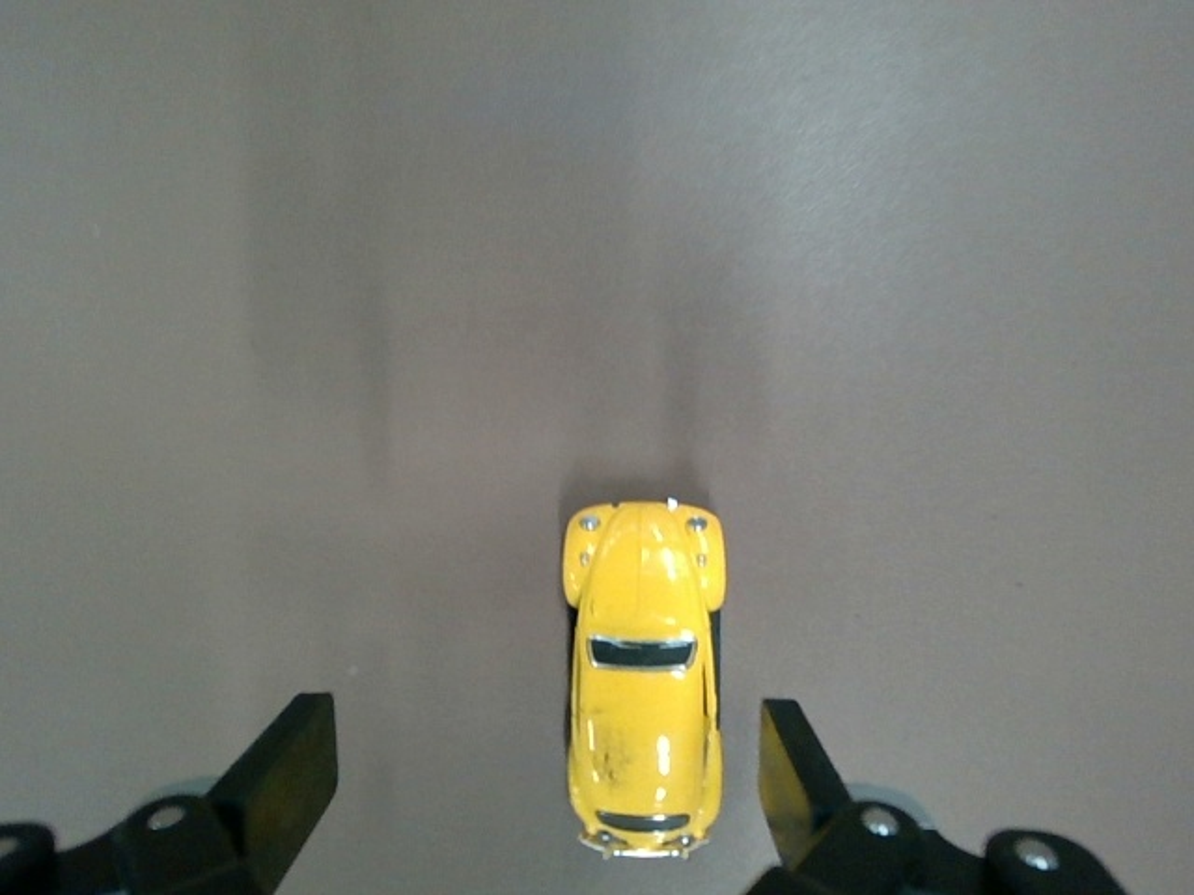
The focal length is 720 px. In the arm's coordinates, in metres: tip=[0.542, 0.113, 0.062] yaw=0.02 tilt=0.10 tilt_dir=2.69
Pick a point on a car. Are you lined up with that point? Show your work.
Car: pixel (644, 702)
Going straight down, the gripper lands at: (572, 657)
Gap right in the picture ≈ 0.021 m
Gap up in the picture ≈ -0.010 m
Picture right, in the arm's axes = (cos(yaw), sin(yaw)) = (cos(0.02), sin(0.02)) = (1.000, 0.020)
Picture up, in the arm's axes = (-sin(yaw), cos(yaw)) = (-0.020, 1.000)
Move = gap right * picture right + gap up * picture up = 0.021 * (1.000, 0.020) + (-0.010) * (-0.020, 1.000) = (0.021, -0.010) m
Target = tip + move = (0.542, 0.113) + (0.021, -0.010) = (0.563, 0.103) m
Distance to move = sqrt(0.021^2 + (-0.010)^2) = 0.023 m
Lined up (within 0.02 m)? 0.023 >= 0.02, so no
